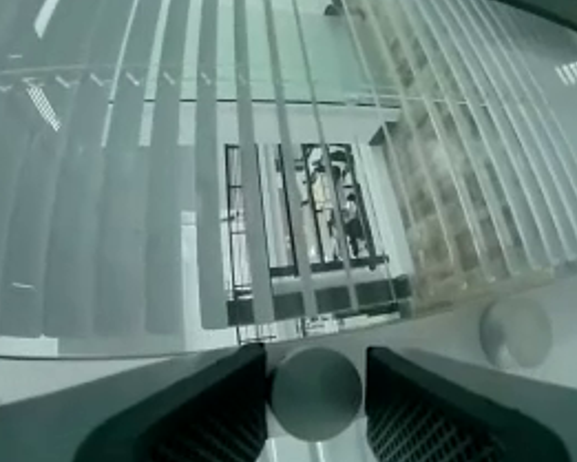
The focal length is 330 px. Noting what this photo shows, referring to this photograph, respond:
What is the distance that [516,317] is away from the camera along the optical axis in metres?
0.13

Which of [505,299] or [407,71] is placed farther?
[407,71]

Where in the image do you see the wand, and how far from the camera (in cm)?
(315,392), 9.9 cm

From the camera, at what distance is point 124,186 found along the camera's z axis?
0.476ft

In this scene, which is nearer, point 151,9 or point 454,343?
point 454,343

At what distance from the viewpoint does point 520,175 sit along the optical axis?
179 millimetres

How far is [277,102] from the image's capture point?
0.579 feet

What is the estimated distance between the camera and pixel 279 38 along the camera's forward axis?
7.70 inches

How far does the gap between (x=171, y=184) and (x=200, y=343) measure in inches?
2.78

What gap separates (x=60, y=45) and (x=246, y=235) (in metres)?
0.17

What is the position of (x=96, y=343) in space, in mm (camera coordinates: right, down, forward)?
(-74, 45, 121)

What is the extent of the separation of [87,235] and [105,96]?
0.08 metres

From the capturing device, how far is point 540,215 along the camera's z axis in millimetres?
169

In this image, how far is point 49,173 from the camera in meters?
0.14

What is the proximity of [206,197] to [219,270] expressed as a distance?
0.03 m

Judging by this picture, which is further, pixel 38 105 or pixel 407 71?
pixel 407 71

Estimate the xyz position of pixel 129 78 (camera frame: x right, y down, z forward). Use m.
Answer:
(-0.090, -0.082, 0.166)

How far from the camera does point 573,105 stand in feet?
0.71
